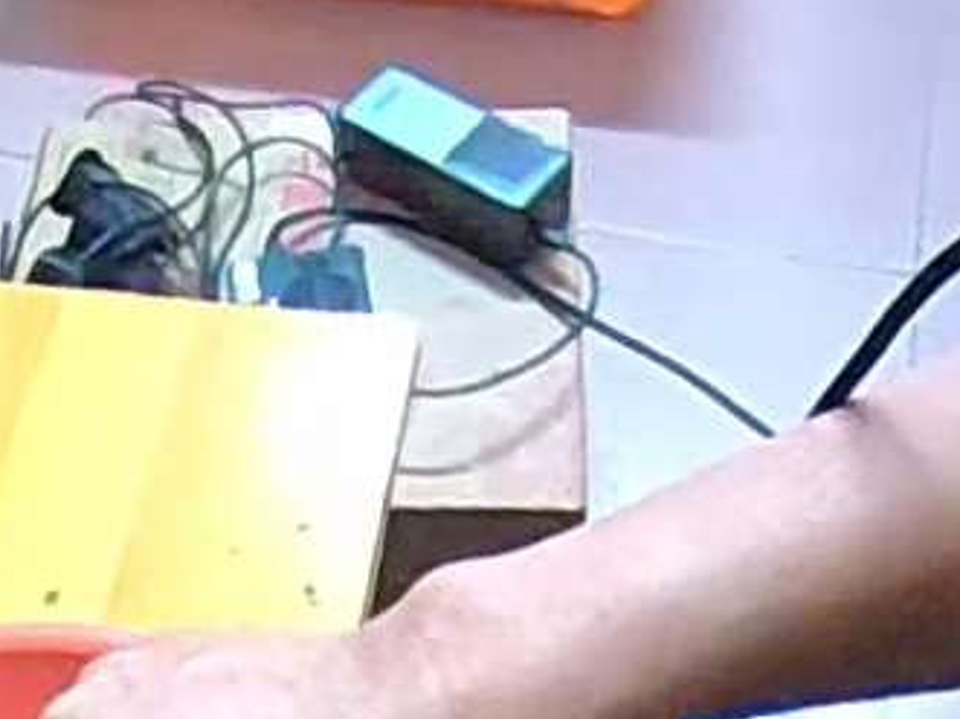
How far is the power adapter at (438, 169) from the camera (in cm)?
90.6
